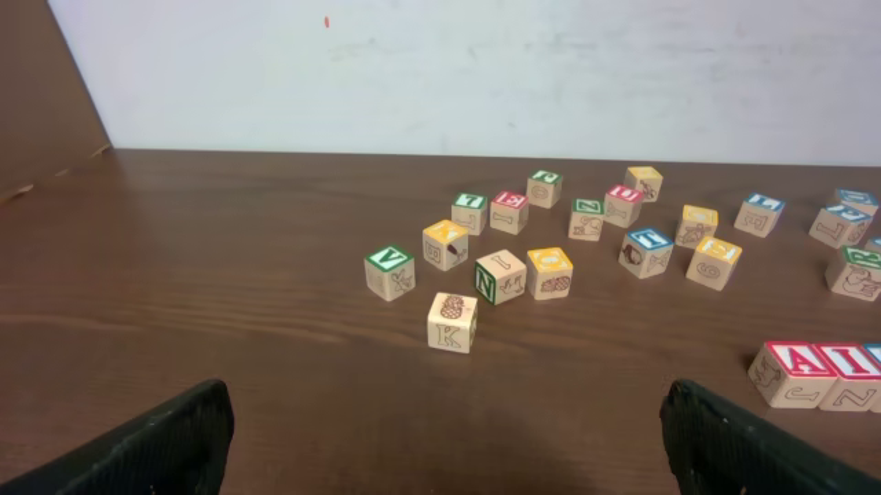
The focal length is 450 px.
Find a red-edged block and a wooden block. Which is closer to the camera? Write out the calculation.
Red-edged block: pixel (855, 392), depth ≈ 26.6 cm
Wooden block: pixel (454, 308), depth ≈ 31.3 cm
Depths: 26.6 < 31.3
Closer to the camera: red-edged block
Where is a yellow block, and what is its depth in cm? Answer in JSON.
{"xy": [713, 248], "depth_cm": 37.3}
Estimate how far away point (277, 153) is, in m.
0.63
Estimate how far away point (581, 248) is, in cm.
42.7
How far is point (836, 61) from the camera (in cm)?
51.5
